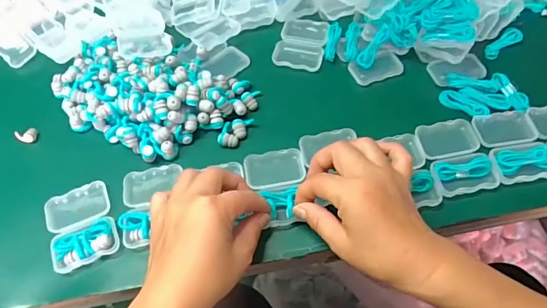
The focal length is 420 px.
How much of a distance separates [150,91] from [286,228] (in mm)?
190

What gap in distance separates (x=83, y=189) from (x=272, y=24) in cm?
28.9

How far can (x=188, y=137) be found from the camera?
1.387ft

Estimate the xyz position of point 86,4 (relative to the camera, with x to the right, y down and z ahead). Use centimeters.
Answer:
(-23.1, -18.6, 52.6)

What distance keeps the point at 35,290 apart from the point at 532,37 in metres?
0.574

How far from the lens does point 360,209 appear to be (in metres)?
0.306

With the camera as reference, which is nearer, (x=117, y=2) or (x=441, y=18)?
(x=441, y=18)

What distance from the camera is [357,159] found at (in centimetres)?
33.7

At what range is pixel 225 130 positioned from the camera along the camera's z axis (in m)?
0.426

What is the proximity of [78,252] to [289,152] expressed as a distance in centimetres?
20.5

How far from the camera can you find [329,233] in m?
0.334

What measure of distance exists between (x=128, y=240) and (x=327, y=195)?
0.580 feet

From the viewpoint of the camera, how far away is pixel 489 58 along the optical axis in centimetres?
47.5

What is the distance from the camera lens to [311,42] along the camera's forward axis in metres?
0.495

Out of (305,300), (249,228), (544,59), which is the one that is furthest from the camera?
(305,300)

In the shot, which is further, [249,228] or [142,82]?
[142,82]

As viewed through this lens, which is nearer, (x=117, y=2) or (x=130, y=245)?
(x=130, y=245)

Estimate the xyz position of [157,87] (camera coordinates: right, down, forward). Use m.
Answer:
(-0.115, -0.066, 0.419)

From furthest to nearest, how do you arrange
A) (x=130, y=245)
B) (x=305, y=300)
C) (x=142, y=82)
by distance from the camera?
(x=305, y=300), (x=142, y=82), (x=130, y=245)

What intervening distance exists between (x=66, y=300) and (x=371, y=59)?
14.57 inches

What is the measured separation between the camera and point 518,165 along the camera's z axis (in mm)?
387

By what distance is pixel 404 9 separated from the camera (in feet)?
1.524

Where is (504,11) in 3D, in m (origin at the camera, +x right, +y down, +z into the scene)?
(0.260, -0.160, 0.478)
